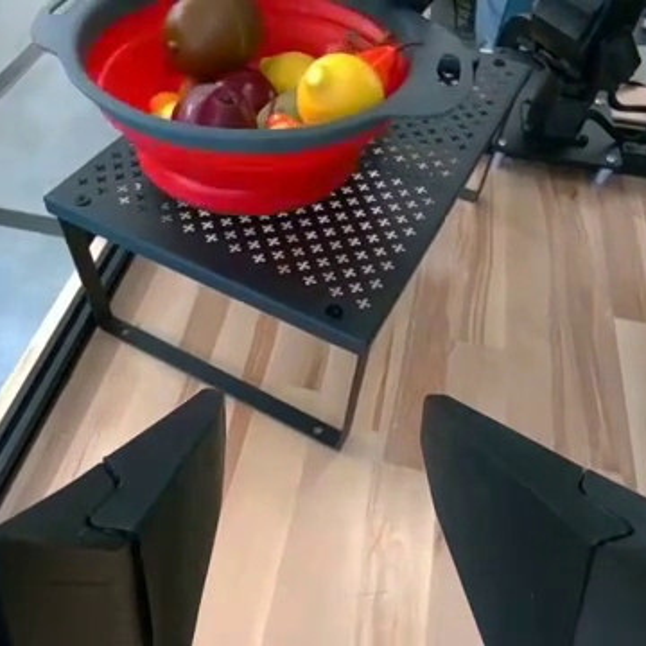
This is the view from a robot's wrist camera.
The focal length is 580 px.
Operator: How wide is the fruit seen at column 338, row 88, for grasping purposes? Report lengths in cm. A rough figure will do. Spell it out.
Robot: Four centimetres.
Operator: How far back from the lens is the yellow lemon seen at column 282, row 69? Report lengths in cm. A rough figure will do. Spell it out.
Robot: Thirty-seven centimetres.
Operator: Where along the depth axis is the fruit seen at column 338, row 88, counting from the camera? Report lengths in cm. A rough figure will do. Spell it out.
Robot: Twenty-eight centimetres.
